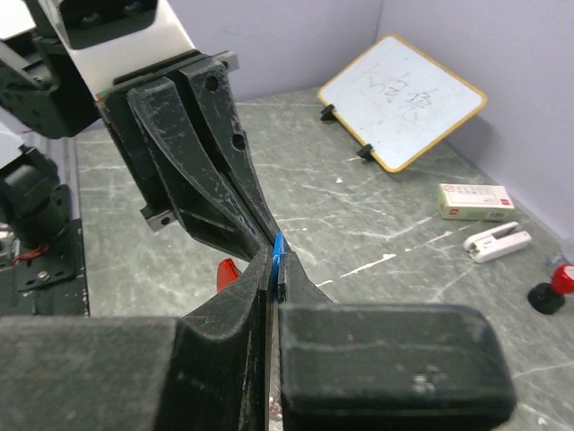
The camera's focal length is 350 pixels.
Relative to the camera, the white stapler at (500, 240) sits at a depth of 539 mm.
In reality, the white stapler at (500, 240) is 44 mm wide.
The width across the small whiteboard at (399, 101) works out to 213 mm.
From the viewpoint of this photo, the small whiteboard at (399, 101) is 689 mm away.
